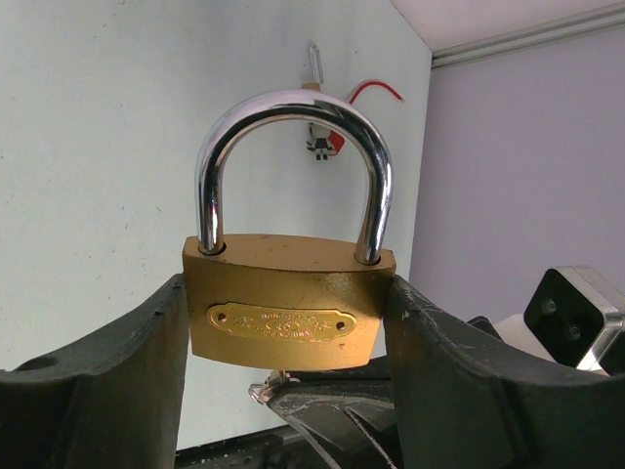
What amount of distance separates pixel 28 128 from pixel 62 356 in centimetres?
31.4

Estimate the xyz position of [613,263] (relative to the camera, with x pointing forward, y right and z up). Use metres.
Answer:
(0.677, 0.478, -0.046)

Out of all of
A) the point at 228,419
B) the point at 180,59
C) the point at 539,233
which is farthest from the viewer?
the point at 539,233

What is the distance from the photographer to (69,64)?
0.338m

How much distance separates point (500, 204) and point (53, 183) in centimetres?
73.2

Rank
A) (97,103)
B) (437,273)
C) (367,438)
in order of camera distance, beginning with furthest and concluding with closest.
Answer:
(437,273) > (97,103) > (367,438)

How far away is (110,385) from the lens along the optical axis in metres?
0.070

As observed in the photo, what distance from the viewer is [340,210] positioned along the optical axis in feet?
2.108

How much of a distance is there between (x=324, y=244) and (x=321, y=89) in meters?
0.506

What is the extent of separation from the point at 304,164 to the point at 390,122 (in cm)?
25.4

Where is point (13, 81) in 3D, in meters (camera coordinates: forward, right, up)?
(0.308, -0.227, 0.116)

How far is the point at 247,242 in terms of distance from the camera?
137 mm

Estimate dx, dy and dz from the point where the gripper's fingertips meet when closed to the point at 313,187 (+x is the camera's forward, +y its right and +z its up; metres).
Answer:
(0.441, 0.008, 0.085)

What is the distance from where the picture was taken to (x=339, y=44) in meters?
0.628

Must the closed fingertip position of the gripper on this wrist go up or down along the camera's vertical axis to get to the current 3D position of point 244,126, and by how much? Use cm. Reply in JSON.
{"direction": "up", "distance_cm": 4.7}

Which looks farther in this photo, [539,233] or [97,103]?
[539,233]

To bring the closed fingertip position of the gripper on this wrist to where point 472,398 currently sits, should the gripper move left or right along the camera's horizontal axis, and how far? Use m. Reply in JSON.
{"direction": "right", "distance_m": 0.034}

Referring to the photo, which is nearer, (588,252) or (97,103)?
(97,103)

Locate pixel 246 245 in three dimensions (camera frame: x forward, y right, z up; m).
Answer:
(0.135, -0.021, -0.004)

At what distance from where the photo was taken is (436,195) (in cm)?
87.9

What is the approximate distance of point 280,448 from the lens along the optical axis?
54.4 cm

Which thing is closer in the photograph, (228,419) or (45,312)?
(45,312)

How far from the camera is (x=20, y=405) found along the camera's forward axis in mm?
48

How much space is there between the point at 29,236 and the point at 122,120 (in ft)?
0.421

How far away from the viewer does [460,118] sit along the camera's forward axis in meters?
0.880

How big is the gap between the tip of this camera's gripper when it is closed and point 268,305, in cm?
1.8

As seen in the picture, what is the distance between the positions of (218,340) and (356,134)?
81 millimetres
